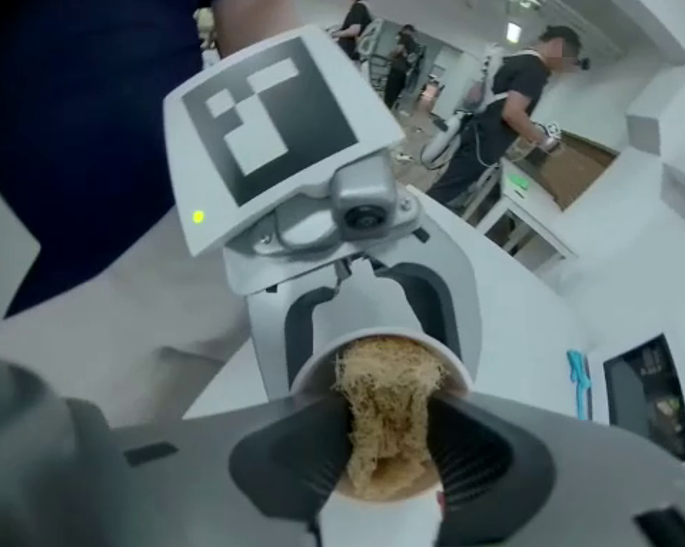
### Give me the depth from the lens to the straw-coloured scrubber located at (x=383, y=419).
0.078 m

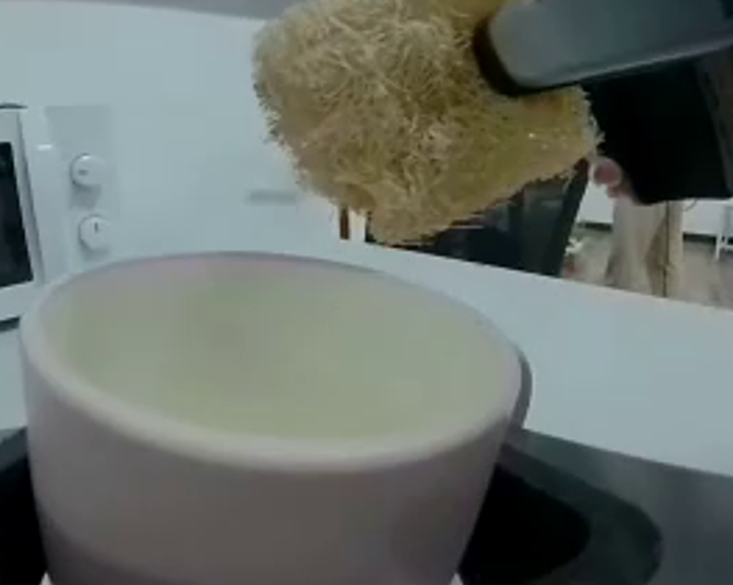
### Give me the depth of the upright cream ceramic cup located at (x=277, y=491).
0.047 m

